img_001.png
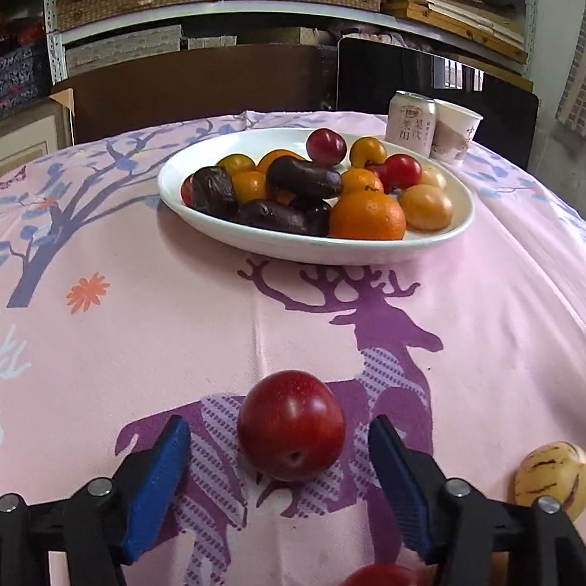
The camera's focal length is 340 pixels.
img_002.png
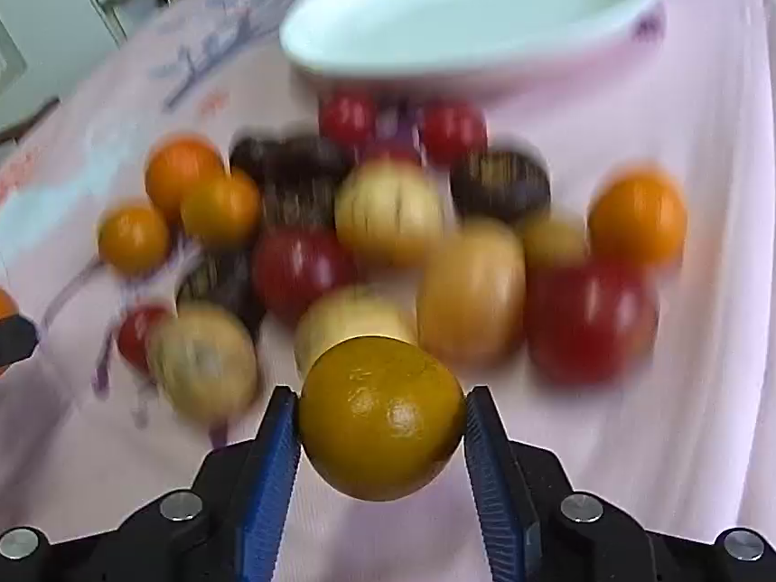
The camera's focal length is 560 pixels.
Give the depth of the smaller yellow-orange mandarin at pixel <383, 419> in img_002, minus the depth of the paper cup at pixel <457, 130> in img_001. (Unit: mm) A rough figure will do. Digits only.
-229
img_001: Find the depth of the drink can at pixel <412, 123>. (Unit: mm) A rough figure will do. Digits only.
335
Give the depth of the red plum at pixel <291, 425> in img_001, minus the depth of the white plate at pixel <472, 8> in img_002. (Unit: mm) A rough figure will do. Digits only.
-253
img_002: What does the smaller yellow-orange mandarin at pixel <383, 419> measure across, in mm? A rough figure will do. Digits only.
35
